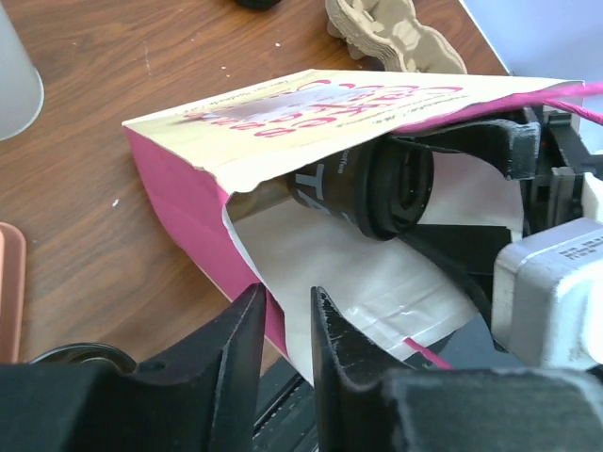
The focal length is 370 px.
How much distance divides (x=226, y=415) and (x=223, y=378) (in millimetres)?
10

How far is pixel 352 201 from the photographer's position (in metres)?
0.251

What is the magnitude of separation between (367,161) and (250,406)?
0.561 feet

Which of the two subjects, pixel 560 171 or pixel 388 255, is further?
pixel 388 255

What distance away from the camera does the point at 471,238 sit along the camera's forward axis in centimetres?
25.0

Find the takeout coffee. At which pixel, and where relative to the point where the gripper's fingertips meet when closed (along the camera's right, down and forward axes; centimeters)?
(363, 184), offset (4.5, -5.4, 9.5)

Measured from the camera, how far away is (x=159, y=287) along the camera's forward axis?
0.357 m

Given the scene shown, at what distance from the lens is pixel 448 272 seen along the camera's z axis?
0.240 metres

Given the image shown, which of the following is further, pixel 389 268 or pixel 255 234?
pixel 255 234

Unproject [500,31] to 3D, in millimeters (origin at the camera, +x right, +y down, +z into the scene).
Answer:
(357, -365, 671)

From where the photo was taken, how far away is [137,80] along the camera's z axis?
38.3 centimetres

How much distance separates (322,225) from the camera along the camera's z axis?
13.56 inches

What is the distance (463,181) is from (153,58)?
1.125 feet

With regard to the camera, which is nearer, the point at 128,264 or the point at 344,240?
the point at 344,240

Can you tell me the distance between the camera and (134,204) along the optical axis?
36.1cm

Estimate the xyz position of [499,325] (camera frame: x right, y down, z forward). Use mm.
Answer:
(67, 34, 128)

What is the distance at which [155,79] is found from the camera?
392mm

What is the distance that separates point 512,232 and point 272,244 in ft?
0.636
